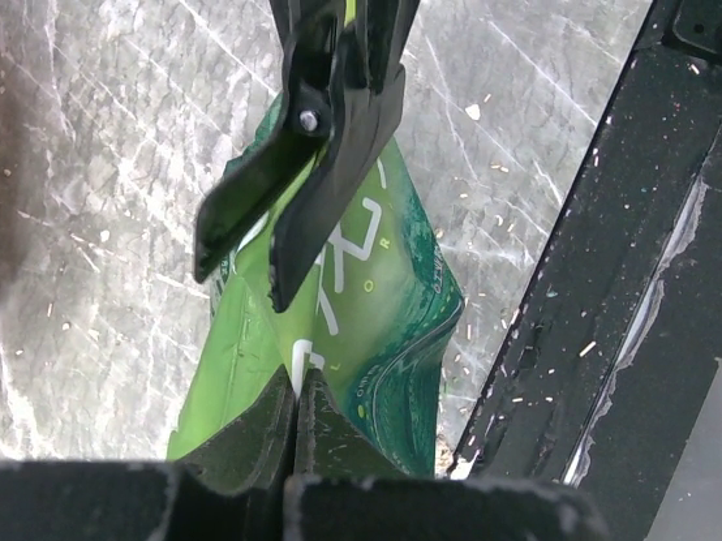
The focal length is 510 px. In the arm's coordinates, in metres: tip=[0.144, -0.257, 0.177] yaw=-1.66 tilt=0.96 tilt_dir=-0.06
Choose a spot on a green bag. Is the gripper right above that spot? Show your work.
Green bag: pixel (373, 313)
Spot straight below the gripper: (328, 367)
Error right in the image: about 0.021 m
Error up in the image: about 0.020 m
Image right, in the arm's axes = (cos(yaw), sin(yaw)) = (cos(-1.66), sin(-1.66)) = (-0.089, -0.996)
Image up, in the arm's axes = (-sin(yaw), cos(yaw)) = (0.996, -0.089)
Move = error right * image right + error up * image up = 0.021 * (-0.089, -0.996) + 0.020 * (0.996, -0.089) = (0.018, -0.023) m
Goal = tip + move = (0.144, -0.257) + (0.018, -0.023) = (0.162, -0.280) m
Length of the move = sqrt(0.018^2 + (-0.023)^2) = 0.029 m
Lined up (within 0.02 m)? 0.029 >= 0.02, so no
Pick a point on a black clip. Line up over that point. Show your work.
Black clip: pixel (339, 117)
Spot straight below the gripper: (328, 367)
Error right in the image: about 0.011 m
Error up in the image: about 0.058 m
Image right, in the arm's axes = (cos(yaw), sin(yaw)) = (cos(-1.66), sin(-1.66)) = (-0.089, -0.996)
Image up, in the arm's axes = (-sin(yaw), cos(yaw)) = (0.996, -0.089)
Move = error right * image right + error up * image up = 0.011 * (-0.089, -0.996) + 0.058 * (0.996, -0.089) = (0.057, -0.016) m
Goal = tip + move = (0.144, -0.257) + (0.057, -0.016) = (0.201, -0.273) m
Length of the move = sqrt(0.057^2 + (-0.016)^2) = 0.059 m
Already lined up (within 0.02 m)? 0.059 >= 0.02, so no
